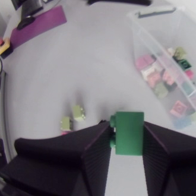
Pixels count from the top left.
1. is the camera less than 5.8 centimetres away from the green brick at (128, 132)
No
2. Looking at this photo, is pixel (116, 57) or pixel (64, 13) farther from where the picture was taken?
Looking at pixel (116, 57) and pixel (64, 13), the one further back is pixel (64, 13).
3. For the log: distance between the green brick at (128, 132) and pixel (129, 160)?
The straight-line distance between the green brick at (128, 132) and pixel (129, 160) is 22.5 centimetres.
